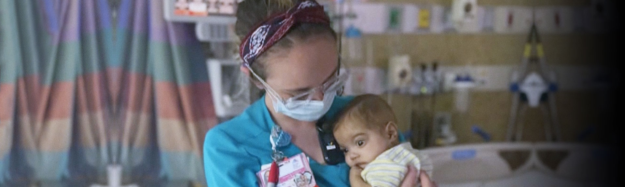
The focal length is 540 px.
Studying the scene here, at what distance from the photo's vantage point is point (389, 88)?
3.09 metres

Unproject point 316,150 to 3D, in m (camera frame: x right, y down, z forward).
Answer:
(0.01, 0.15, 1.45)

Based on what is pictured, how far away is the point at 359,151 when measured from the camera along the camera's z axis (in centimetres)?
150

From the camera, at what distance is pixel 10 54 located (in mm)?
2174

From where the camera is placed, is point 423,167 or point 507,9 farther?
point 507,9

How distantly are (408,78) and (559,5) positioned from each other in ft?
3.59

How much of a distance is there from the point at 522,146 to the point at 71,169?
2475 mm

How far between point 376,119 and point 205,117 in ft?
4.05

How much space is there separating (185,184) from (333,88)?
52.7 inches

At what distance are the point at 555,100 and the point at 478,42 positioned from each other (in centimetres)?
65

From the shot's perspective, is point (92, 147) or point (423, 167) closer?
point (423, 167)

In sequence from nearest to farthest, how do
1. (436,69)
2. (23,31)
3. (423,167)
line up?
(423,167), (23,31), (436,69)

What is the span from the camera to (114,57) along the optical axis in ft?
7.70

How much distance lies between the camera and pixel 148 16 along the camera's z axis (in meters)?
2.39

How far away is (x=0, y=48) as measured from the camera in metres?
2.16

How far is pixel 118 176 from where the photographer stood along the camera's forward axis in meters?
2.41

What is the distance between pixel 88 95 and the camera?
7.64ft

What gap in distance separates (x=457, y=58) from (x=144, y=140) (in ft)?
6.07

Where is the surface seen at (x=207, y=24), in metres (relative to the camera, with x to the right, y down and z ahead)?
(-0.47, -0.31, 2.44)

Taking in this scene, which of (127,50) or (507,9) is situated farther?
(507,9)

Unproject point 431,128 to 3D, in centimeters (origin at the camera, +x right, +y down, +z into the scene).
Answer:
(70, 21, 317)

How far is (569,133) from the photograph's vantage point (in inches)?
135

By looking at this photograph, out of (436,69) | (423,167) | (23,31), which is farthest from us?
(436,69)
